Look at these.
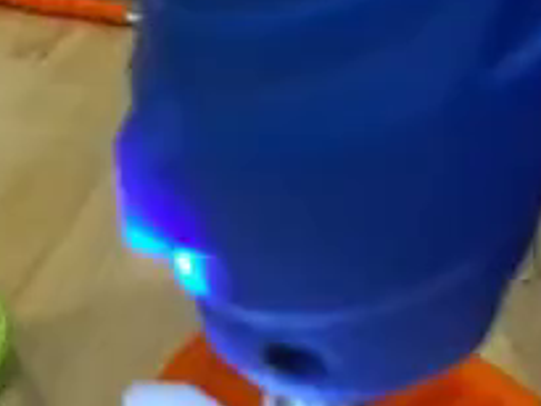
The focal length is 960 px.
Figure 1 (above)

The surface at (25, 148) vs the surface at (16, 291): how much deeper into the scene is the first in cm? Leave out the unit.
11.3
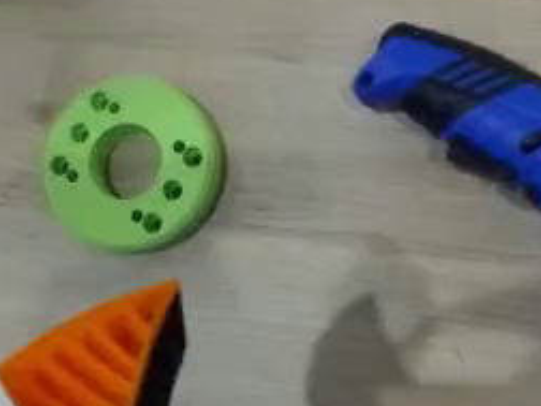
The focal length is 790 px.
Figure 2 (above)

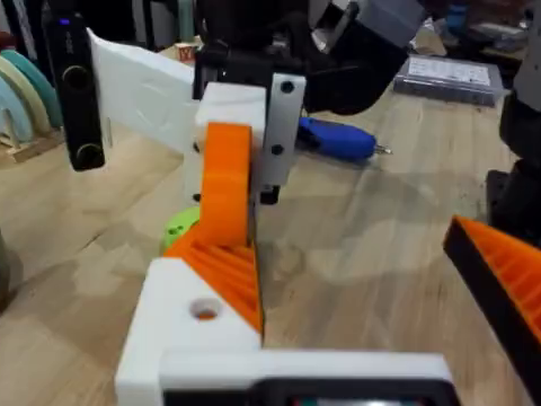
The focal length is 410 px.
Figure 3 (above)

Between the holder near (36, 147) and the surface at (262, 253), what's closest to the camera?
surface at (262, 253)
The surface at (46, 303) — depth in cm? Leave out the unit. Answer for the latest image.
34.6
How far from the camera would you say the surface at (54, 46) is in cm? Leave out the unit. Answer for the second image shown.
44.1
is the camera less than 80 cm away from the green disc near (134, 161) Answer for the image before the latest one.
yes
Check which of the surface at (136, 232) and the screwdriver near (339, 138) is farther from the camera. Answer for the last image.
screwdriver near (339, 138)
